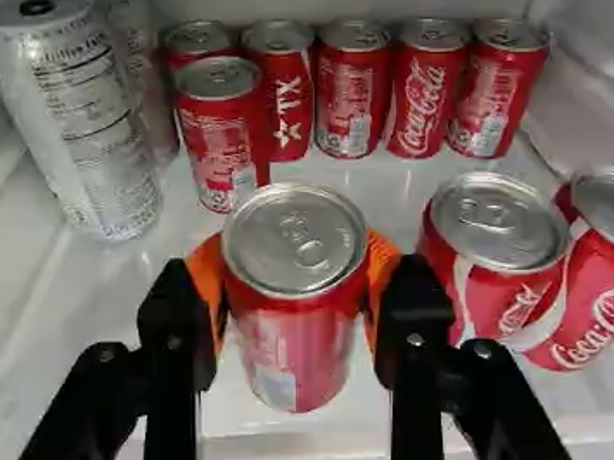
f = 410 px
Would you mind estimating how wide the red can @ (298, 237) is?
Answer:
I'd put it at 4.5 cm.
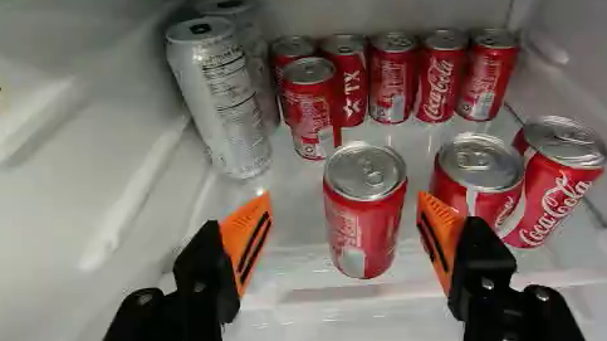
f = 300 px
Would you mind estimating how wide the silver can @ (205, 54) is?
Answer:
I'd put it at 5.9 cm.
